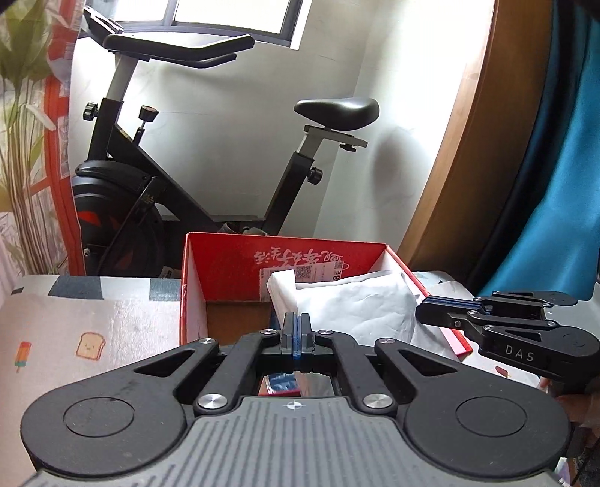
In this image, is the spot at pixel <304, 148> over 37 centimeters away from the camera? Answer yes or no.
Yes.
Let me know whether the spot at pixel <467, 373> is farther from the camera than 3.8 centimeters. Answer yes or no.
Yes.
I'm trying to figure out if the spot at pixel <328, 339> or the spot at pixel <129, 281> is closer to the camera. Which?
The closer one is the spot at pixel <328, 339>.
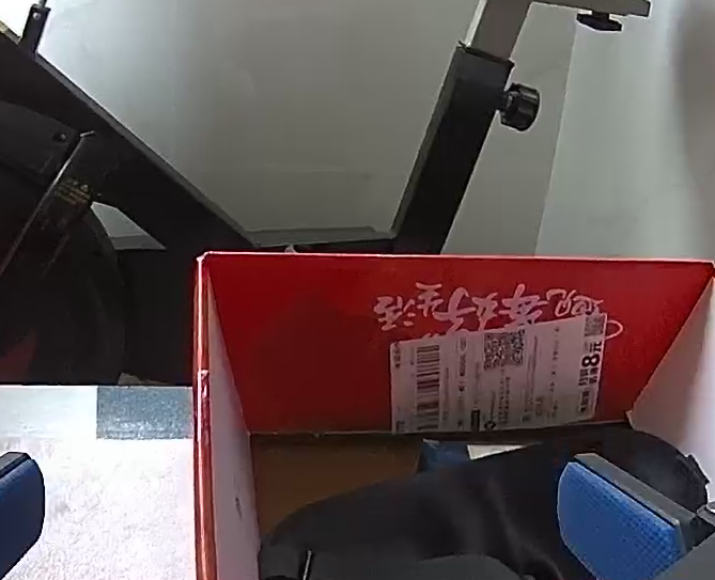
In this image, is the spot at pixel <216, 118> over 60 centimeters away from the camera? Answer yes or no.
Yes.
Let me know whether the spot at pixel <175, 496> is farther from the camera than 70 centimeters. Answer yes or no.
No.
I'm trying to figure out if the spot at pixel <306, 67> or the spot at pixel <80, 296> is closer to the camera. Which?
The closer one is the spot at pixel <80, 296>.
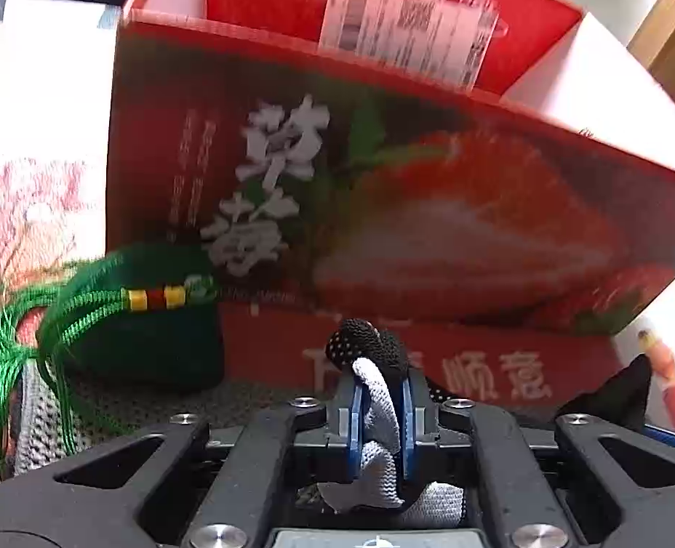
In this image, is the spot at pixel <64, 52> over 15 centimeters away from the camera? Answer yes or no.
Yes.
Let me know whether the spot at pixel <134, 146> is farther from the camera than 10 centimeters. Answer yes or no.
Yes.
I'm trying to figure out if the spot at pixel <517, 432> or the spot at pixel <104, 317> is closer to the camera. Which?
The closer one is the spot at pixel <517, 432>.
